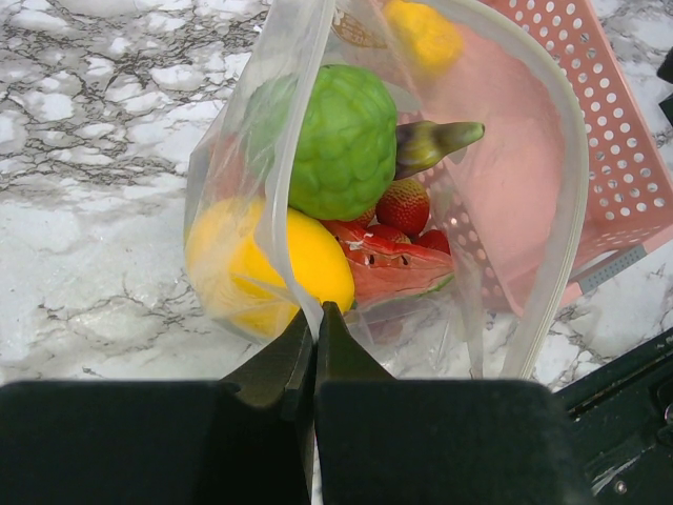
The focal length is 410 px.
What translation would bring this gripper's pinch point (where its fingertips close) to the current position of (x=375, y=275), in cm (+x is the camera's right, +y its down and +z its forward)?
(2.7, -0.9, 8.0)

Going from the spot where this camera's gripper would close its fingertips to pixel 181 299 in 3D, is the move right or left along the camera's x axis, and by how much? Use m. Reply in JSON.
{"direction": "left", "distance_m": 0.111}

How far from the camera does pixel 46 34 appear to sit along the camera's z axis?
1.002 feet

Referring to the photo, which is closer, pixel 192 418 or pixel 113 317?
pixel 192 418

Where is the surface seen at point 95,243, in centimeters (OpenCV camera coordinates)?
(-17.6, -1.0, 29.4)

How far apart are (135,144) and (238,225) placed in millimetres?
191

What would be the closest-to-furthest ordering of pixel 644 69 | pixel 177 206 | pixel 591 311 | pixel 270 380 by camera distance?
pixel 270 380, pixel 177 206, pixel 591 311, pixel 644 69

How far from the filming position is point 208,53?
1.114 feet

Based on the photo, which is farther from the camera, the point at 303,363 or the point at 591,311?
the point at 591,311

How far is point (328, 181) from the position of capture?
0.174 meters

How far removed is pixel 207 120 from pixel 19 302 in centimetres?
18.7

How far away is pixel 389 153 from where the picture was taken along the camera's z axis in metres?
0.182

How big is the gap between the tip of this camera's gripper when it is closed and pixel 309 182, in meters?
0.056

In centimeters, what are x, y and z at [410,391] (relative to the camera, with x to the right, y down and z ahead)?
(0.6, 1.1, 3.3)

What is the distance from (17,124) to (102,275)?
0.123 m

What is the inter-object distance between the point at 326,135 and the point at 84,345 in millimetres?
236

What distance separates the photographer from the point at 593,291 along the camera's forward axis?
422mm

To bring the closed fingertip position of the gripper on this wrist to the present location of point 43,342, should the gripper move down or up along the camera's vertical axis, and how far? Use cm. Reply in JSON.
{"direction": "down", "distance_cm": 3.9}

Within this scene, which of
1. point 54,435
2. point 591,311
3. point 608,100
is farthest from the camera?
point 591,311

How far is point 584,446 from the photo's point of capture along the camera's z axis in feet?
1.285

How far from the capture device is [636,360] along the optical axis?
426 millimetres

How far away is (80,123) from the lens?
30.3 centimetres

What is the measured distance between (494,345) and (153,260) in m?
0.301

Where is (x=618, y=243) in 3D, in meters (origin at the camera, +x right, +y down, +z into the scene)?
(0.247, -0.013, 0.361)

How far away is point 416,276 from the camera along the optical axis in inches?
8.87

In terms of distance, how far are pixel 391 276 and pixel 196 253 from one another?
10.3cm

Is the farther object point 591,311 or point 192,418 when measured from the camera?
point 591,311
